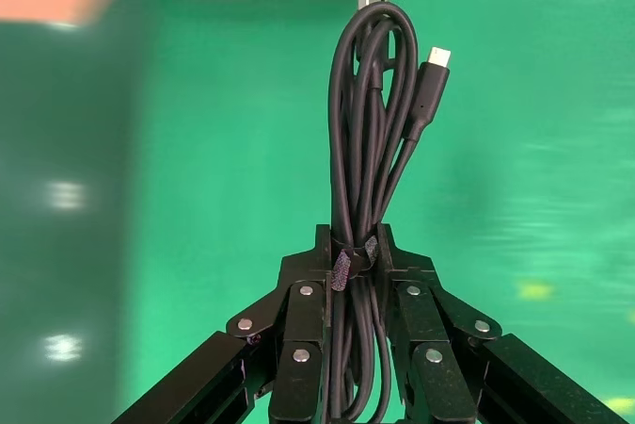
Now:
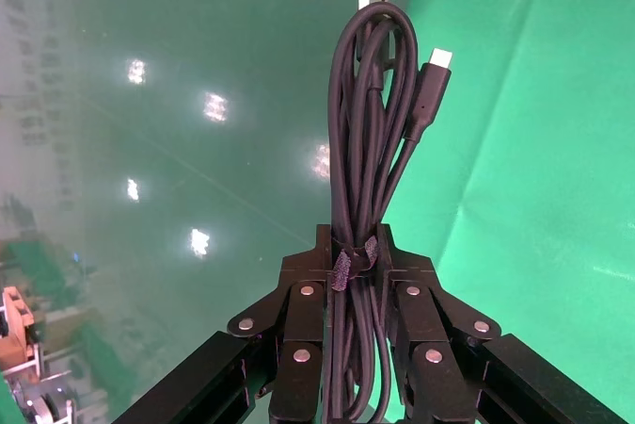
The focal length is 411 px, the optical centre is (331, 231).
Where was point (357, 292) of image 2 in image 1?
moved
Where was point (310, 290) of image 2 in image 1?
on the gripper
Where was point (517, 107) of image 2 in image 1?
[303, 157]
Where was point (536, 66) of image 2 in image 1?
[309, 114]
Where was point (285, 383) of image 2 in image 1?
on the gripper
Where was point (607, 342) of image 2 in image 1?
hidden
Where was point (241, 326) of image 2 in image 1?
on the gripper
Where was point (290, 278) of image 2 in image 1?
on the gripper
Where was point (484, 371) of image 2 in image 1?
on the gripper
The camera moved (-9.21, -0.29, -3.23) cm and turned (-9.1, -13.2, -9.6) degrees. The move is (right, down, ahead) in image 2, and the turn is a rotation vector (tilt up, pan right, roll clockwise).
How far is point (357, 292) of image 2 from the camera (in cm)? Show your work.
Match in image 1: it moved, so can't triangulate
Estimated depth ~ 15.6 cm
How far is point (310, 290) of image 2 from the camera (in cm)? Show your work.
Match in image 1: it moves with the camera, so can't triangulate
Estimated depth ~ 12.2 cm
